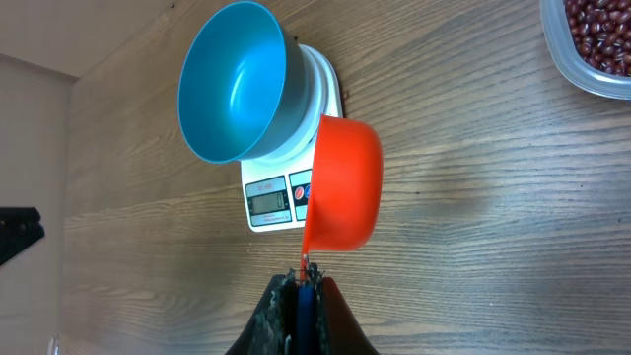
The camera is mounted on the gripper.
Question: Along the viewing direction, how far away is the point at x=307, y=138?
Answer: Around 0.346 metres.

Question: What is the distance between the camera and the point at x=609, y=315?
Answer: Around 0.222 metres.

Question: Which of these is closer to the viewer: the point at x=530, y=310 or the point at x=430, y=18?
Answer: The point at x=530, y=310.

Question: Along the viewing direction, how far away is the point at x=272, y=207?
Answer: Around 0.389 metres.

